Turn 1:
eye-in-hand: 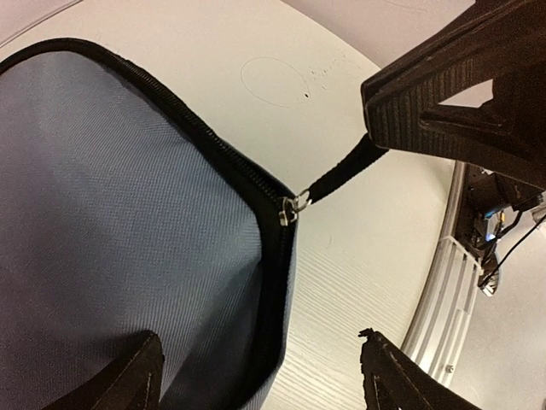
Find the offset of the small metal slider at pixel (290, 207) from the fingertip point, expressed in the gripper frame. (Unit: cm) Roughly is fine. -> 1 to the right; 4 up; 4 forward
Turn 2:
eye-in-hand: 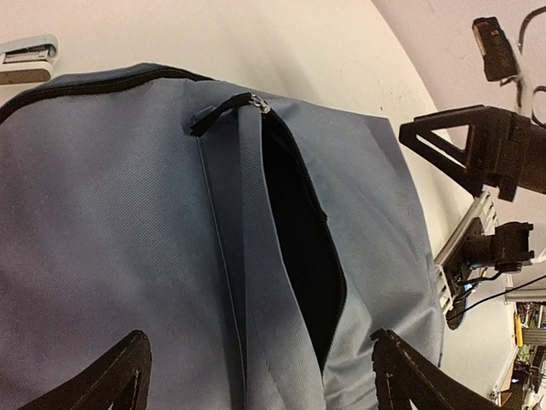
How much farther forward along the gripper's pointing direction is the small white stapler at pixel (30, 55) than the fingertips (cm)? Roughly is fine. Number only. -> 19
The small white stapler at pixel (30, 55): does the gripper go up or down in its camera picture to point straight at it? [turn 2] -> up
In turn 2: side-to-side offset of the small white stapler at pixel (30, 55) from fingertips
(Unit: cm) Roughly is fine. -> 25 to the left
